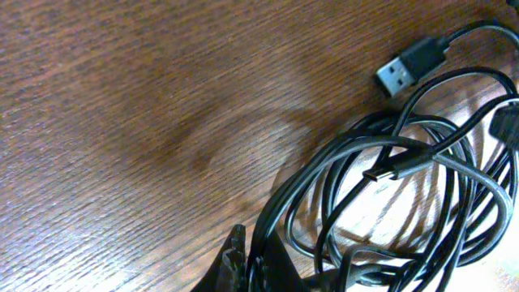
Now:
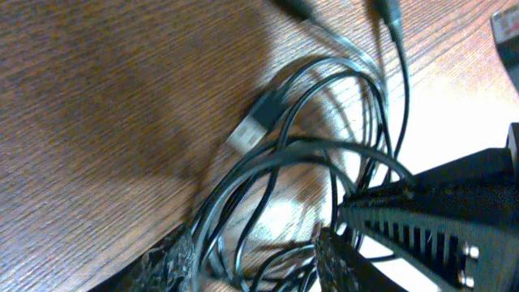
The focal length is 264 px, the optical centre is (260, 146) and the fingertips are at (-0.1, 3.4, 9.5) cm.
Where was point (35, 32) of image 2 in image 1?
[104, 20]
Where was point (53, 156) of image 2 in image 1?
[111, 150]
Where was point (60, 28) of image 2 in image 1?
[128, 16]
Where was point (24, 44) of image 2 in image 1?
[93, 32]
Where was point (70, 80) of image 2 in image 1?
[133, 72]
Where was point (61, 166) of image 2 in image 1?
[117, 161]
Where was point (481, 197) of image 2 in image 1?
out of view
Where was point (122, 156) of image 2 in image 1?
[177, 156]
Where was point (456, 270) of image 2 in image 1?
out of view
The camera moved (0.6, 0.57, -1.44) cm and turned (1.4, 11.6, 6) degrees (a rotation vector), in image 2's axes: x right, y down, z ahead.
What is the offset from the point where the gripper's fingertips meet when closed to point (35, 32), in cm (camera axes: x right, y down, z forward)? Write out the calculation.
Same point in image 1: (104, 20)
Lens distortion: small
Without the rotation = (104, 20) rotated by (-1.4, -11.6, -6) degrees = (8, 30)
Shift in x = 8 − 35 = -27 px
Pixels from centre = 8 − 260 = -252 px
Depth = (focal length × move right − pixels from centre × move ahead) ÷ shift = (264 × 0.6 − (-252) × (-1.44)) ÷ (-27) = (158.4 − 362.88) ÷ (-27) = -204.48 ÷ (-27) = 7.6 cm
Right of the camera = (x − centre x) × depth ÷ focal length = (35 − 260) × 7.6 ÷ 264 = -6.5 cm
Down from the camera = (y − centre y) × depth ÷ focal length = (32 − 146) × 7.6 ÷ 264 = -3.3 cm
Offset = (right, down, depth) − fingertips = (-6.5, -3.3, 7.6) − (-0.1, 3.4, 9.5) = (-6.4, -6.7, -1.9) cm
Between the fingers? no
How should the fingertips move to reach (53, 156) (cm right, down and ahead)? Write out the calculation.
Same point in image 1: (111, 150)
Lens distortion: small
Without the rotation = (111, 150) rotated by (-1.4, -11.6, -6) degrees = (32, 179)
Shift in y = 179 − 156 = 23 px
Pixels from centre = 179 − 146 = 33 px
Depth = (focal length × move down − pixels from centre × move ahead) ÷ shift = (264 × 0.57 − 33 × (-1.44)) ÷ 23 = (150.48 − (-47.52)) ÷ 23 = 198 ÷ 23 = 8.6 cm
Right of the camera = (x − centre x) × depth ÷ focal length = (53 − 260) × 8.6 ÷ 264 = -6.7 cm
Down from the camera = (y − centre y) × depth ÷ focal length = (156 − 146) × 8.6 ÷ 264 = 0.3 cm
Offset = (right, down, depth) − fingertips = (-6.7, 0.3, 8.6) − (-0.1, 3.4, 9.5) = (-6.6, -3.1, -0.9) cm
Between the fingers? no
